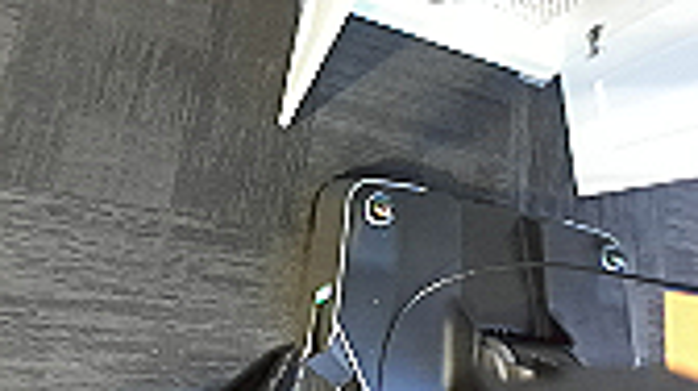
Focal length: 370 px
- camera to pixel (x=608, y=76) distance pls
- Around 39.6 inches.
- Estimate depth: pixel (x=189, y=22).
- Around 33.5 inches.
- Pixel (x=608, y=101) is how far from pixel (x=454, y=160)?
- Around 17.4 inches.
- Figure out whether pixel (x=513, y=222) or pixel (x=359, y=293) is nearer the camera.
- Pixel (x=359, y=293).
- Depth reading at pixel (x=454, y=160)?
- Around 40.6 inches.
- Between pixel (x=608, y=101) and pixel (x=31, y=60), which is at greater depth?
- Pixel (x=608, y=101).
